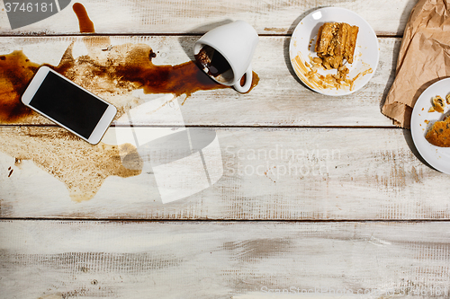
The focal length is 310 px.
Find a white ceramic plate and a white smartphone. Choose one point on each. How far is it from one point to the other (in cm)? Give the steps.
White ceramic plate: pixel (360, 51), depth ≈ 50.0 cm
White smartphone: pixel (68, 105), depth ≈ 50.8 cm
Difference across the image ≈ 47.8 cm
Depth difference = 50.8 - 50.0 = 0.8 cm
Total distance = √(difference across the image² + depth difference²) = √(47.8² + 0.8²) = 47.8 cm
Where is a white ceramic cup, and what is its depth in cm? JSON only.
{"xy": [232, 51], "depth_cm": 41.7}
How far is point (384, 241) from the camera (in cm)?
51.8
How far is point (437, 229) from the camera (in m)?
0.516
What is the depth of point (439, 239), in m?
0.515
